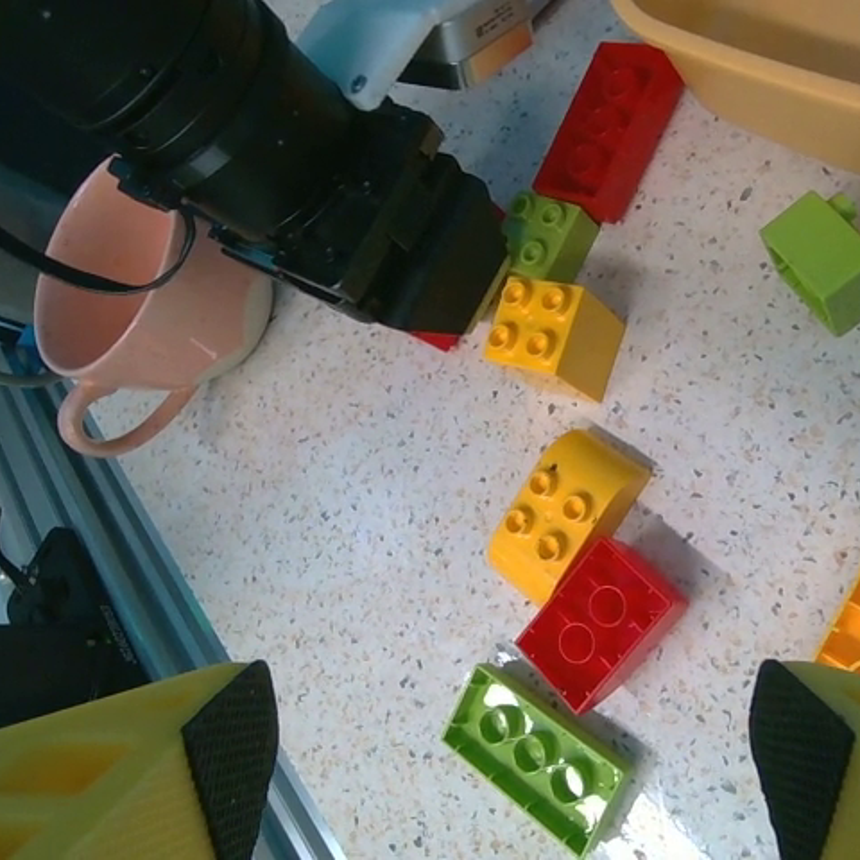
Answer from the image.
Aligning the claw with the green lego at column 841, row 267 in the gripper's frame takes nine centimetres to the right and three centimetres up.
To line up with the yellow lego at column 577, row 497, the gripper must shift right.
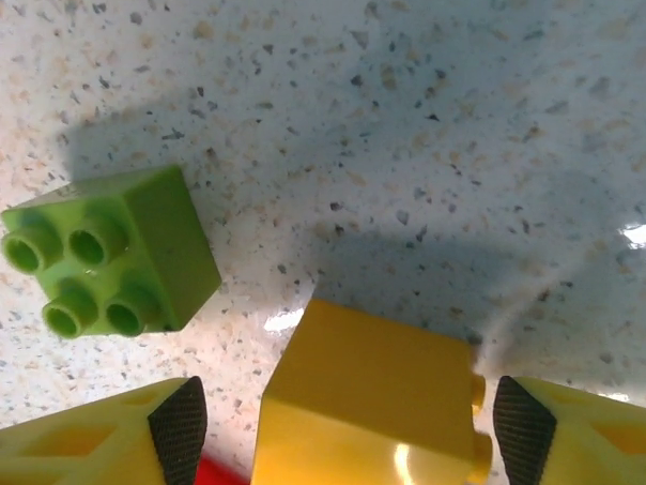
Aligning the claw with the green lego at column 114, row 248 in the gripper's frame takes four centimetres to the left and four centimetres up.
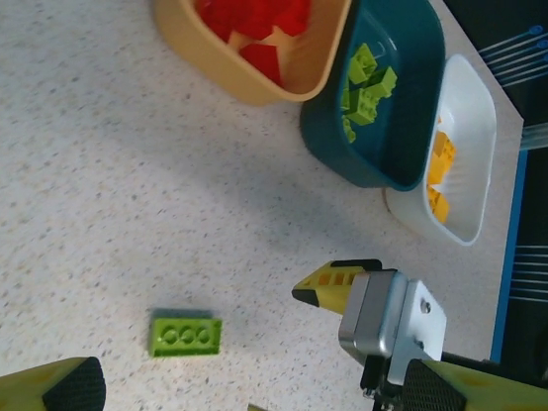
Aligning the claw with the shallow orange-yellow plastic bin at column 306, row 54 in the gripper's frame takes five centimetres to the right and six centimetres up.
